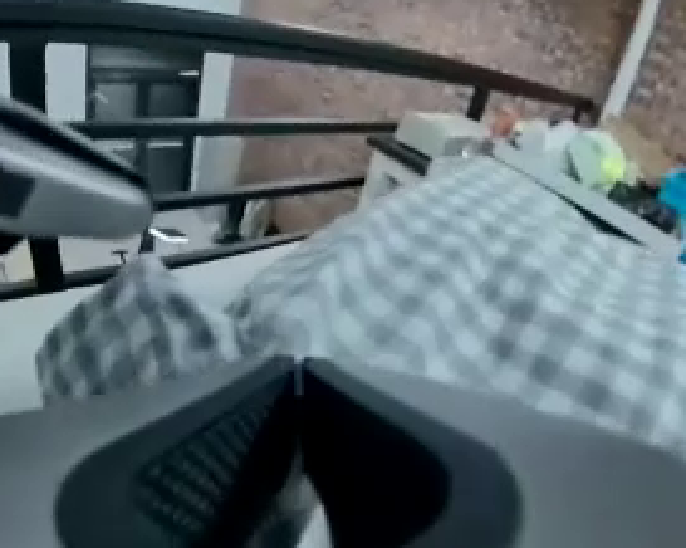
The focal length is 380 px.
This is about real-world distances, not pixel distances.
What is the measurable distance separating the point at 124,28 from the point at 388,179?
0.70 meters

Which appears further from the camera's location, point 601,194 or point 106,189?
point 601,194

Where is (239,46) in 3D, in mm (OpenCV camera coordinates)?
(-199, -441, 633)

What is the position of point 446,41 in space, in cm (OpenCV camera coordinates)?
(96.4, -198.5, 288.5)

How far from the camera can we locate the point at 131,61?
470.7 centimetres

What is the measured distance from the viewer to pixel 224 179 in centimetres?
631.7

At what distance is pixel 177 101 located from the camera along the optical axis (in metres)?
5.68

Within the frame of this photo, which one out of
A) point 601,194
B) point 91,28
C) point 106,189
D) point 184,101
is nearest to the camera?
point 106,189

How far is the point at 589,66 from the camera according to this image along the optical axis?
2.17m

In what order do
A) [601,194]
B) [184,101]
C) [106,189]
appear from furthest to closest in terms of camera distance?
1. [184,101]
2. [601,194]
3. [106,189]

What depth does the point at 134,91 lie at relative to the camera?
5072 millimetres

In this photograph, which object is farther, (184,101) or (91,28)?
(184,101)

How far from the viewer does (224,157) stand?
19.948ft

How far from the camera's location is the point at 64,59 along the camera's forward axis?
379.2 centimetres

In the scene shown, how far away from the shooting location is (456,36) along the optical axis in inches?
110.16

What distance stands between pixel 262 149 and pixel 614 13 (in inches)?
181.47

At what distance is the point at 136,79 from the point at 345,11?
367.1cm

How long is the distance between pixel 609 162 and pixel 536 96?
1.25m

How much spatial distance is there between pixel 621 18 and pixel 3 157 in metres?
3.13

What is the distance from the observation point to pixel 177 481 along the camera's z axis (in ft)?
0.25

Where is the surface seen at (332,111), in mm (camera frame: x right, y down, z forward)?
(-93, -1874, 4130)

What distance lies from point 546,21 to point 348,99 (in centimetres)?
224.5
